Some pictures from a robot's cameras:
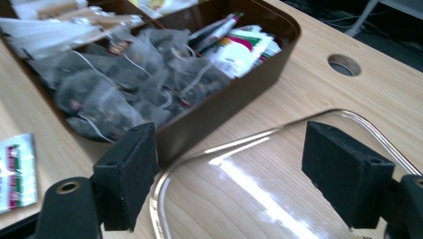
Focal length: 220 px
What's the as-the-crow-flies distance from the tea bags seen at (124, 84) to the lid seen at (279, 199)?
162 millimeters.
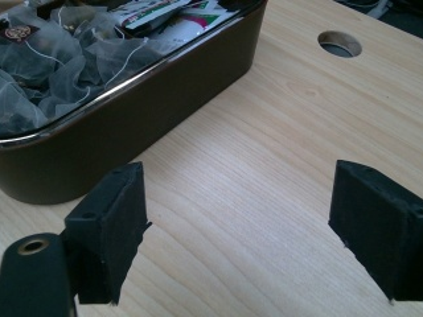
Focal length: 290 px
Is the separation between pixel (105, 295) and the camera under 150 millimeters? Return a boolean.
True
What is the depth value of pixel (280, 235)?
188 millimeters.
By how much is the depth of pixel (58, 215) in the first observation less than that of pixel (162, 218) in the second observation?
137 millimeters.
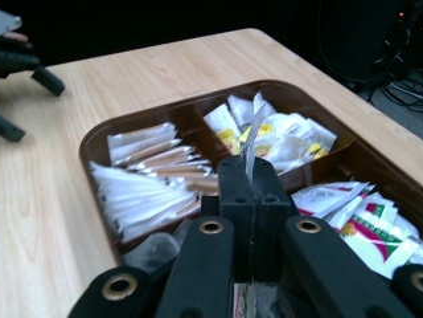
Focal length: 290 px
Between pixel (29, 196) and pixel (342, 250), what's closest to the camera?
Pixel (342, 250).
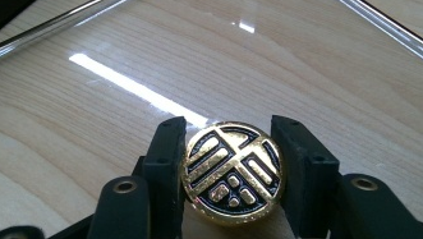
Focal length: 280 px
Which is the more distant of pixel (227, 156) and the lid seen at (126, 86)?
The lid seen at (126, 86).
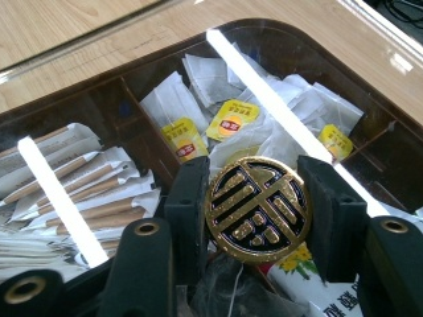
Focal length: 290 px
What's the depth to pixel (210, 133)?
187 millimeters.
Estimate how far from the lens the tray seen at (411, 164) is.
174 millimeters.
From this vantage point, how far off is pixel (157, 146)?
189 millimeters.
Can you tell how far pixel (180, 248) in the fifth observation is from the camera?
73 millimeters.
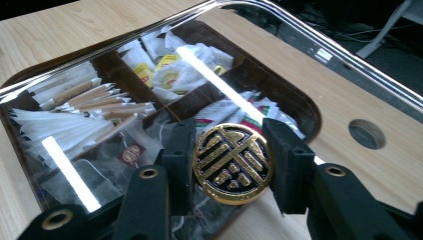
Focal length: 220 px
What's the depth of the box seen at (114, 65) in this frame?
293 millimeters.
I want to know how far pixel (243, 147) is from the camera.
91 millimeters.
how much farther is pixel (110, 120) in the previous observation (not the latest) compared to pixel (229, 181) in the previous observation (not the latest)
115 millimeters.
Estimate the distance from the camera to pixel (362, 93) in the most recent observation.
345 millimeters.
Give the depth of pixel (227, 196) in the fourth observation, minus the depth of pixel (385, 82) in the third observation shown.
-1563 millimeters.
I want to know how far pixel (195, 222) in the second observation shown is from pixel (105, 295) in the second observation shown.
121 millimeters.
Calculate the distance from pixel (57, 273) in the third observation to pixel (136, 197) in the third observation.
94 millimeters.
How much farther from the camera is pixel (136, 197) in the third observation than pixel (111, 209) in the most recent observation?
171 millimeters.
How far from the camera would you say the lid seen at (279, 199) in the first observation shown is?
188 millimeters.
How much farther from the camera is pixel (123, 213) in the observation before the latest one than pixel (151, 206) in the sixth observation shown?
101 millimeters.
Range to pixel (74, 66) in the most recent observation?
252 millimeters.
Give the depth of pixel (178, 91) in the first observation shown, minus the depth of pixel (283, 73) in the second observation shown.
-96 millimeters.
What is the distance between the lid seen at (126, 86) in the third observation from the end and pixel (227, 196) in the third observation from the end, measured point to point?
81 millimeters.
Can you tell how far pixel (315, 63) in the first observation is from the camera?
310 millimeters.
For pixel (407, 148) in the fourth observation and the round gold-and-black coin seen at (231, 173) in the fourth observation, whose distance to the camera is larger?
Pixel (407, 148) in the fourth observation.
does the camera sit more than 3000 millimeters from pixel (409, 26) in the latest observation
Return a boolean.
False
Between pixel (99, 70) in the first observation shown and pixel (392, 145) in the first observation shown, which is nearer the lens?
Pixel (99, 70) in the first observation shown.
